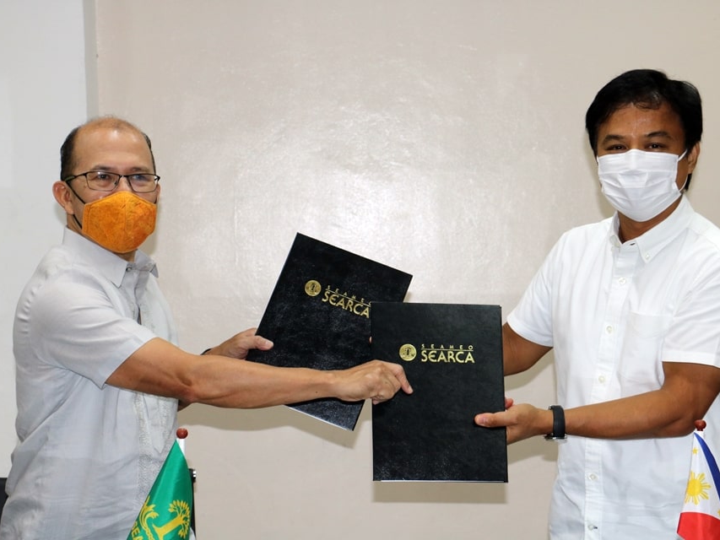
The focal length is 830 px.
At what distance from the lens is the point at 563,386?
236cm

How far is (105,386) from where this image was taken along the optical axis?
210cm

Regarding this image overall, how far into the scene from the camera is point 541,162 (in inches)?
157

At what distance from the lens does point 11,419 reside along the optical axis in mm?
3706

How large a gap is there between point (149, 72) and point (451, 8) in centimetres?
146

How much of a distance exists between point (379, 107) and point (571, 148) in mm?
940

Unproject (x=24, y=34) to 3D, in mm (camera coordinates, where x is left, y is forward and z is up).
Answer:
(1479, 3688, 1039)

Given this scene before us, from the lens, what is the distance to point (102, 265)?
2236 millimetres

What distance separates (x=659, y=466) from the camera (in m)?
2.12

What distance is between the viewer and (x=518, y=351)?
2.64m

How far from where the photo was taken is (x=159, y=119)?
3.96 meters

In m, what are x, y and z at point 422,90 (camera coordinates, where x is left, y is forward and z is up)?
(-0.30, 3.97, 0.85)

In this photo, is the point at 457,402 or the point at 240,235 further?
the point at 240,235

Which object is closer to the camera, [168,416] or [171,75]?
[168,416]

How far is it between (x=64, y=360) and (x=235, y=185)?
80.9 inches

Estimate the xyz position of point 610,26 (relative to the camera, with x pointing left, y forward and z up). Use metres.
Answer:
(-1.19, 3.95, 1.16)

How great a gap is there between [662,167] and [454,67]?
1949 millimetres

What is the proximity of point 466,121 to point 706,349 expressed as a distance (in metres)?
2.19

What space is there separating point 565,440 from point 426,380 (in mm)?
416

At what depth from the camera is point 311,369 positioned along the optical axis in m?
2.24
